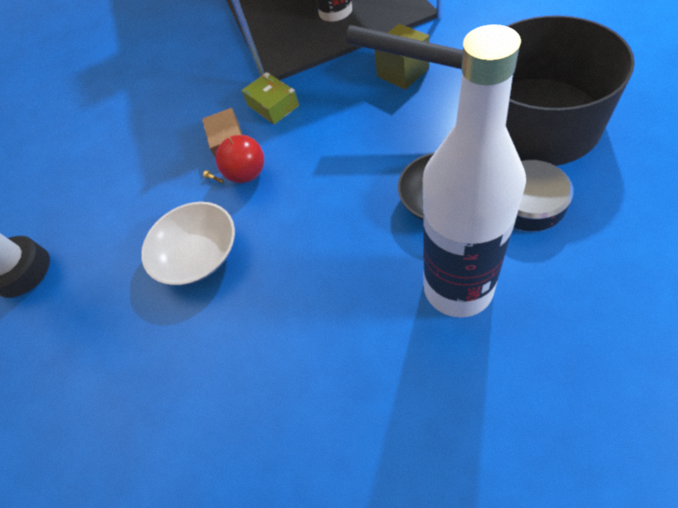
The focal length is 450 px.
How far does the bowl at <188, 243> sit from the box at <270, 97>?
Answer:
Best guess: 25.5 centimeters.
From this vantage point, how far off is the box at <270, 97>?
Answer:
Roughly 67.6 centimeters.
the surface at <397, 19> vs the bowl at <188, 243>, which is further away
Answer:
I'd go with the surface at <397, 19>.
Give the depth of the surface at <557, 75> relative to the camera.
Answer:
The camera is 62.9 centimeters from the surface at <557, 75>.
Depth check: is the bottle at <473, 181> in front of the pot at <543, 79> from the camera's point of view? (Y/N)
Answer:
Y
Is it more than 200 centimeters from the camera to the surface at <243, 191>? (Y/N)
Answer:
N
